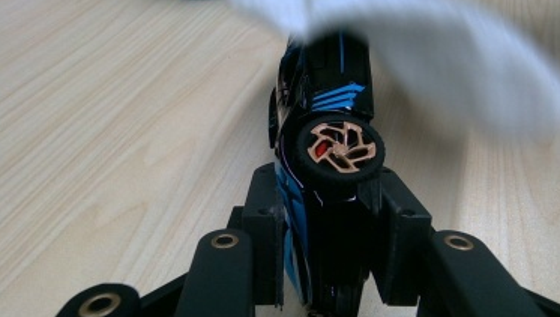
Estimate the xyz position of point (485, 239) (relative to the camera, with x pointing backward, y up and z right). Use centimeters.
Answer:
(-12.7, -3.3, 8.3)

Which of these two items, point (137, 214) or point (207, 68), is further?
point (207, 68)

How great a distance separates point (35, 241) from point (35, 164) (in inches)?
1.91

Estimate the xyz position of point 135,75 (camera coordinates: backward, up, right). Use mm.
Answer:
(-216, 54, -93)

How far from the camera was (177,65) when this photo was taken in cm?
21.9

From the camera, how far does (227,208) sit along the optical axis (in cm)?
14.8

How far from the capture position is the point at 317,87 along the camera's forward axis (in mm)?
93

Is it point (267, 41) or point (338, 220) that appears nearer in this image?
point (338, 220)

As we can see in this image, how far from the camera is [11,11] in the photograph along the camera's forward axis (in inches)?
11.34

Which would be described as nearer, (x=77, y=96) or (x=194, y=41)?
(x=77, y=96)

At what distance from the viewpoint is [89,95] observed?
207 mm

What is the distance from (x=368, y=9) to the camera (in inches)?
3.57

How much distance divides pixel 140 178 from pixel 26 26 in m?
0.206

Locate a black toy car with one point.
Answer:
[328,137]

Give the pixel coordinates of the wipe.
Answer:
(425, 47)

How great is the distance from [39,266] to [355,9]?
156 millimetres

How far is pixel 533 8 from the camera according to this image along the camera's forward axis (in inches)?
8.96

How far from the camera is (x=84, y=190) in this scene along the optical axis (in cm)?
16.1

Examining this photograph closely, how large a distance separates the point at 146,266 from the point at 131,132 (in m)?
0.081
